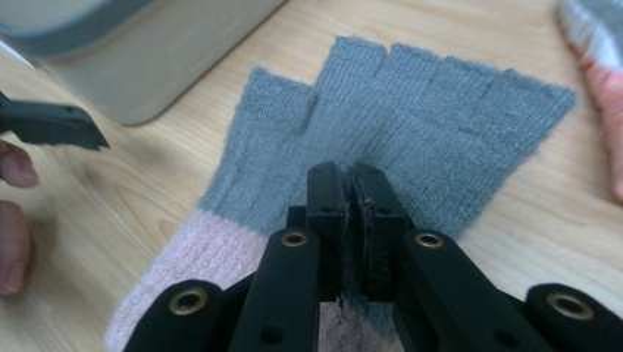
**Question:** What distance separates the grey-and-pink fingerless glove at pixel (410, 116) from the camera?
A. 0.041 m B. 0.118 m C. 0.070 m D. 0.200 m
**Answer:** B.

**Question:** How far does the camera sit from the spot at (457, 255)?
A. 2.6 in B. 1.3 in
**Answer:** A.

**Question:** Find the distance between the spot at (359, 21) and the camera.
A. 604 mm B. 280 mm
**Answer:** B.

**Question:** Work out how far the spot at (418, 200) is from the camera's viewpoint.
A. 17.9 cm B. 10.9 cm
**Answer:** B.

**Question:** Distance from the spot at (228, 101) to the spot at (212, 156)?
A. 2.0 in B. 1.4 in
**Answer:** A.

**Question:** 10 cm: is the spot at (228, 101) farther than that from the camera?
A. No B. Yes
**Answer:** B.

